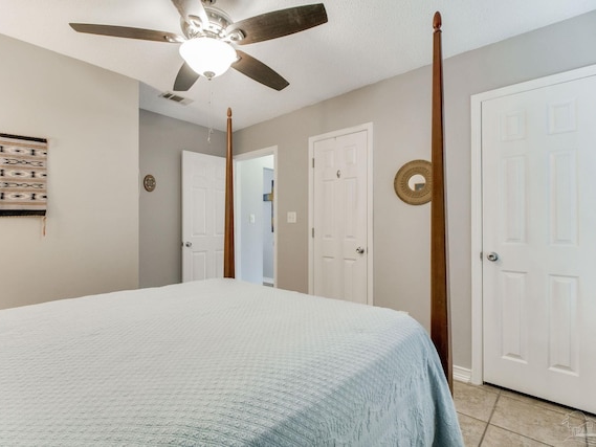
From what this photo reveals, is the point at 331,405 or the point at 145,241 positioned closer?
the point at 331,405

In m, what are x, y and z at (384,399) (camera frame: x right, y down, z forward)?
(0.25, 0.52, 0.88)

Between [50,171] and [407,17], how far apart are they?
2730 millimetres

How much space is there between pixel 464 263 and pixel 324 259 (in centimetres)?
131

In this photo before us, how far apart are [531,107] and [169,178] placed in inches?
135

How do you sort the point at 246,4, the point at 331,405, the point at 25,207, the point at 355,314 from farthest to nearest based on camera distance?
the point at 25,207, the point at 246,4, the point at 355,314, the point at 331,405

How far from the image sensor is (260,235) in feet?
16.5

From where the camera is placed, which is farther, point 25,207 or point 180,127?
point 180,127

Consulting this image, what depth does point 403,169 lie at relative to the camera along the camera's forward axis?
8.57 ft

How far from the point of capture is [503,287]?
2.15m

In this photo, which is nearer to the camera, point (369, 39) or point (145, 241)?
point (369, 39)

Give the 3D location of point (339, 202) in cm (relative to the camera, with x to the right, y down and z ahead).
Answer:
(42, -21, 304)

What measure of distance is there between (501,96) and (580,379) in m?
1.89

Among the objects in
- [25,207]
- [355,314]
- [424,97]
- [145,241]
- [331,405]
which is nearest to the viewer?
[331,405]

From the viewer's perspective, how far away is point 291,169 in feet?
11.4

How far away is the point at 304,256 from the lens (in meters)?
3.34

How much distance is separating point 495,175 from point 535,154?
0.80 feet

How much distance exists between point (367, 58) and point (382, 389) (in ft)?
7.71

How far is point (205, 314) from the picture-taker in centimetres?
118

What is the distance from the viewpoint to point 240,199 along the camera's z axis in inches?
178

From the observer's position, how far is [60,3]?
5.56ft

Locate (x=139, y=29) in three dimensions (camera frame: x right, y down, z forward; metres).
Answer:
(-0.82, -1.00, 1.51)

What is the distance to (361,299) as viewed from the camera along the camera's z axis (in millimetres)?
2866
